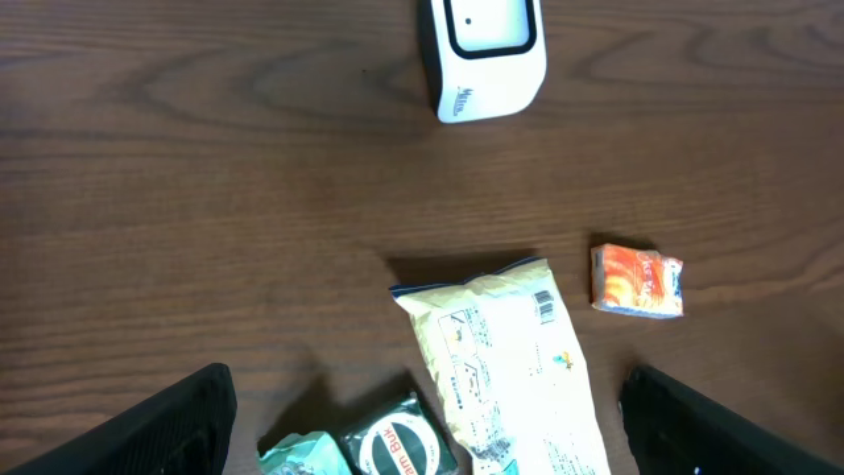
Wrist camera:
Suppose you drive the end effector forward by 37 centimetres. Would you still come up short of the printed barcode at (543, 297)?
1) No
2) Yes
1

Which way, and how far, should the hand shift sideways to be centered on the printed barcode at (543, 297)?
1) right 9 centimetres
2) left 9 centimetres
1

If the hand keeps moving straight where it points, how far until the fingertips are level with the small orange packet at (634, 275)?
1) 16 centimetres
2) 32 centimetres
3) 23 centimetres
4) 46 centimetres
3

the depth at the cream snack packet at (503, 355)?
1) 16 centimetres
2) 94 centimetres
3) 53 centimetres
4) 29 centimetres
4

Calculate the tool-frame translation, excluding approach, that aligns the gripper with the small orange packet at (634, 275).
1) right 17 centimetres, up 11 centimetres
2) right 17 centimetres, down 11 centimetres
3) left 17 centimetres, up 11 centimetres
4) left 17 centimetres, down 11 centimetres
2

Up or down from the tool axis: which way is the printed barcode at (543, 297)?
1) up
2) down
2

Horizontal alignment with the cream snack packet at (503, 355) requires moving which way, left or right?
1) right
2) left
1

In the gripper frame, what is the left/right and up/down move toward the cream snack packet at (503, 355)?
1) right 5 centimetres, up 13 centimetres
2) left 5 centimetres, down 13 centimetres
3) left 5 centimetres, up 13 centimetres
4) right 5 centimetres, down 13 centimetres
4

